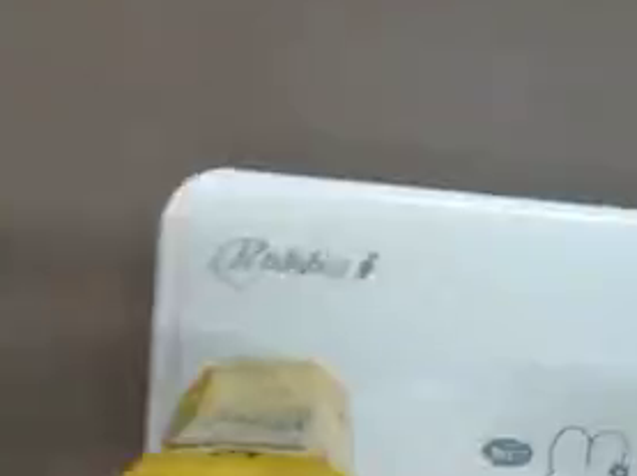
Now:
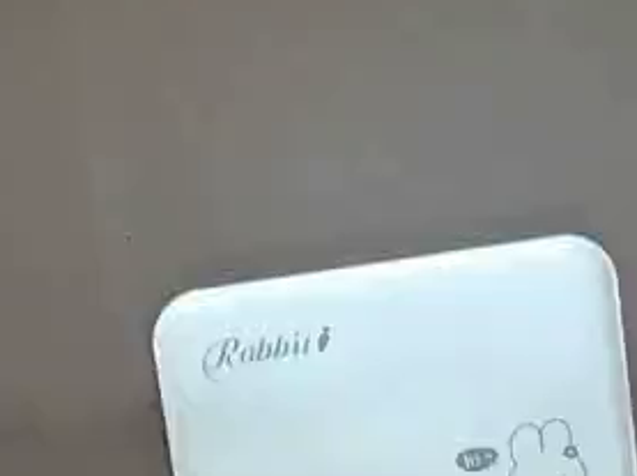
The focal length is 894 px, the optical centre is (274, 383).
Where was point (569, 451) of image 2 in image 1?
[617, 472]
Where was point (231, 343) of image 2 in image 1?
[254, 244]
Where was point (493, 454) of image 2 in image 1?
[528, 452]
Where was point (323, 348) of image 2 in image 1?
[363, 277]
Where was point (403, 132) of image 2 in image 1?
[534, 36]
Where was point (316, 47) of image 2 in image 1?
out of view
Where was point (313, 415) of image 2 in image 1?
[331, 354]
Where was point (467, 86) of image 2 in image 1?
out of view
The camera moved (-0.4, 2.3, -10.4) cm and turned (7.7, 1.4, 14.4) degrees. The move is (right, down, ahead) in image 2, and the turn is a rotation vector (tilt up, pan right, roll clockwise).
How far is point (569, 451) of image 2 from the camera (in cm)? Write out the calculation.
Match in image 1: (617, 472)
Lens distortion: small
With the camera's turn undone = (617, 472) rotated by (-7.7, -1.4, -14.4) degrees = (624, 506)
Shift in x = 624 - 569 = 55 px
Pixels from centre = 624 - 274 = 350 px
Depth = (focal length * move right - pixels from centre * move ahead) / shift = (894 * (-0.4) - 350 * (-10.4)) / 55 = (-357.6 - (-3640)) / 55 = 3282.4 / 55 = 59.7 cm
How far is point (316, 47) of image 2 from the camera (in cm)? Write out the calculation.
Match in image 1: out of view, so can't triangulate
Depth by eye ≈ 57.1 cm
